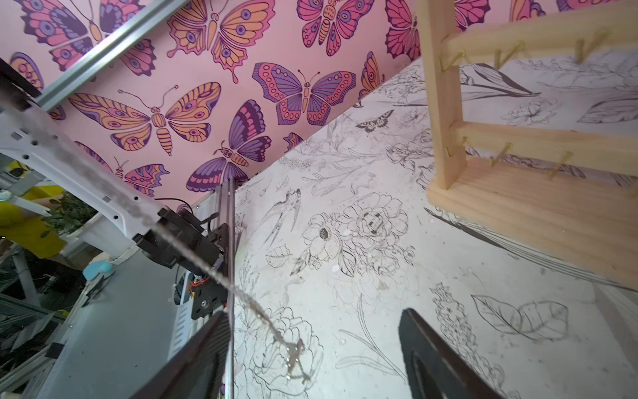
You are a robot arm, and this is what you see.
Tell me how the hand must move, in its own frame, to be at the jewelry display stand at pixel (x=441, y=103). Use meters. Shift 0.133 meters to the right, 0.063 meters up and 0.190 meters forward.
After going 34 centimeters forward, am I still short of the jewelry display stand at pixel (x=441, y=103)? no
